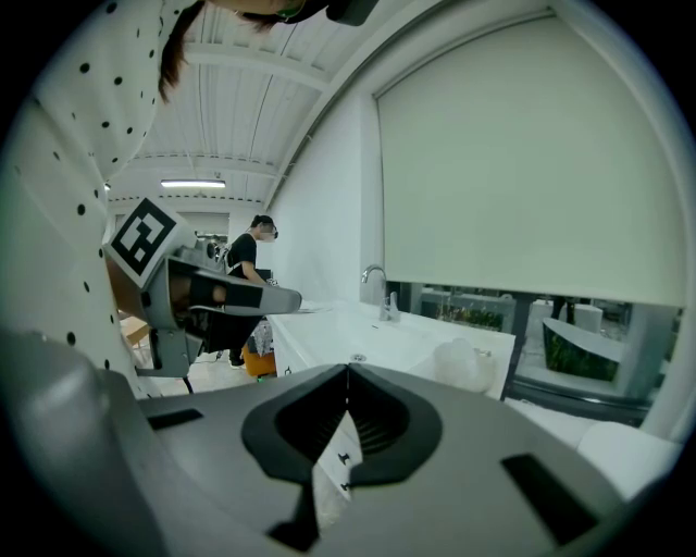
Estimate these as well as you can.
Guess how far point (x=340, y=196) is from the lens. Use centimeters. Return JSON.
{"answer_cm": 109.8}

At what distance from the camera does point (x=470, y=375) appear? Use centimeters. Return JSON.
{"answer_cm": 24.3}

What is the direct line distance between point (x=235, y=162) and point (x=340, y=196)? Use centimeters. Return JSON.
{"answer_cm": 236.3}

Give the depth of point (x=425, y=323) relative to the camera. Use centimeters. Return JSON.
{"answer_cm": 61.0}

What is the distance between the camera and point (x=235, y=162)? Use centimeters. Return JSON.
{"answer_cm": 197.4}

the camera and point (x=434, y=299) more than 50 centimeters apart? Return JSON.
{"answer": true}

